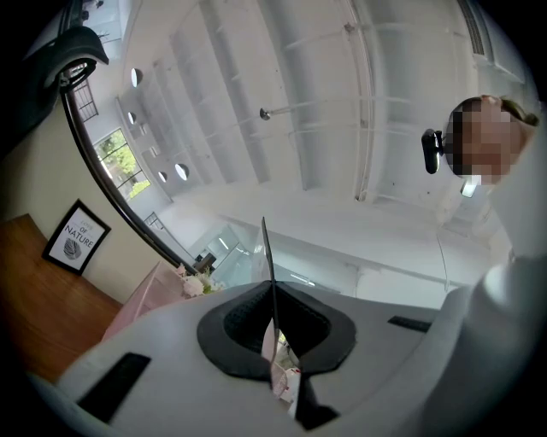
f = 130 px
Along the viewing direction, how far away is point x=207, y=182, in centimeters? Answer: ~468.2cm
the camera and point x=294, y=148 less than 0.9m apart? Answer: no
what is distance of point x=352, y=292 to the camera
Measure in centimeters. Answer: ~269.9cm
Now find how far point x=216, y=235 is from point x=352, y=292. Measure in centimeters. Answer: ~385.8cm
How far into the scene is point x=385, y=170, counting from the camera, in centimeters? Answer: ~168.3cm
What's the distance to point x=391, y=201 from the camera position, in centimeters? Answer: ~184.4cm
